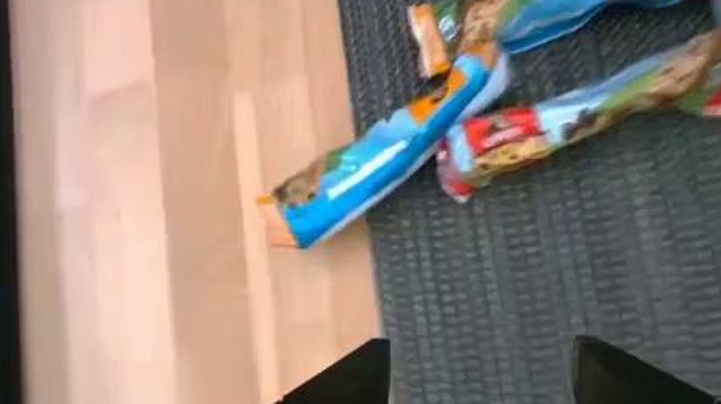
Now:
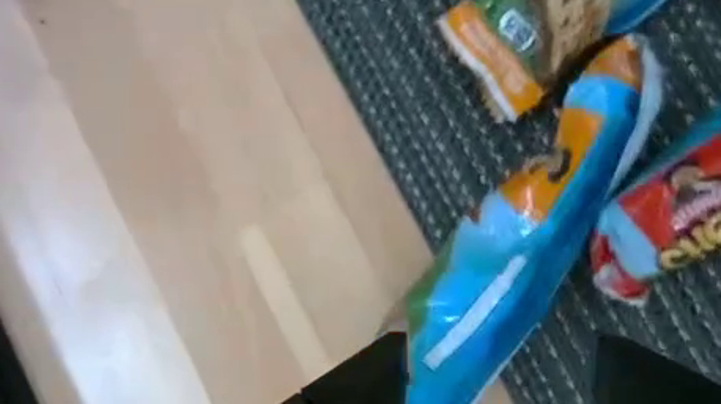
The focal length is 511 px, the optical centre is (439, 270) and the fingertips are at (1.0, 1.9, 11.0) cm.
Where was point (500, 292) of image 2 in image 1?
[386, 159]
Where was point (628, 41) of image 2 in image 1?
[494, 46]
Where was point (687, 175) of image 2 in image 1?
[496, 118]
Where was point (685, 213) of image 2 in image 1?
[492, 138]
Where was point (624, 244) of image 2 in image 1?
[458, 149]
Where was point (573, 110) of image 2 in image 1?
[457, 68]
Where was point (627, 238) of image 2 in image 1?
[460, 145]
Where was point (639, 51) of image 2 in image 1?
[499, 52]
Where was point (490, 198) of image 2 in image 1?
[400, 110]
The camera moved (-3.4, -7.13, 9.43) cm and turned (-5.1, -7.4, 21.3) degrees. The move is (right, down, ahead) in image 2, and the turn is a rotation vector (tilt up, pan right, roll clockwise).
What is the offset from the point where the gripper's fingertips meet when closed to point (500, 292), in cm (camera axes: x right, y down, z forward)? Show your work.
Same point in image 1: (386, 159)
Lens distortion: small
With the camera's turn undone = (386, 159) rotated by (5.1, 7.4, -21.3) degrees = (405, 128)
Parallax in y = 128 - 292 = -164 px
Pixels from centre = 128 - 270 = -142 px
Depth = (focal length * move down - pixels from centre * move ahead) / parallax = (511 * (-7.13) - (-142) * 9.43) / (-164) = (-3643.43 - (-1339.06)) / (-164) = -2304.37 / (-164) = 14.1 cm
Right of the camera = (x - centre x) * depth / focal length = (500 - 439) * 14.1 / 511 = 1.7 cm
Down from the camera = (y - centre y) * depth / focal length = (292 - 270) * 14.1 / 511 = 0.6 cm
From the fingertips = (right, down, depth) - fingertips = (1.7, 0.6, 14.1) - (1.0, 1.9, 11.0) = (0.7, -1.3, 3.1) cm
Between the fingers? no
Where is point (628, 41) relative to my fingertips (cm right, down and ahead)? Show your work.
Same point in image 1: (494, 46)
Lens distortion: small
With the camera's turn undone = (494, 46) rotated by (5.1, 7.4, -21.3) degrees = (465, -30)
Parallax in x = 465 - 628 = -163 px
Pixels from centre = 465 - 439 = 26 px
Depth = (focal length * move right - pixels from centre * move ahead) / parallax = (511 * (-3.4) - 26 * 9.43) / (-163) = (-1737.4 - 245.18) / (-163) = -1982.58 / (-163) = 12.2 cm
Right of the camera = (x - centre x) * depth / focal length = (628 - 439) * 12.2 / 511 = 4.5 cm
Down from the camera = (y - centre y) * depth / focal length = (41 - 270) * 12.2 / 511 = -5.5 cm
From the fingertips = (right, down, depth) - fingertips = (4.5, -5.5, 12.2) - (1.0, 1.9, 11.0) = (3.5, -7.4, 1.2) cm
Between the fingers? no
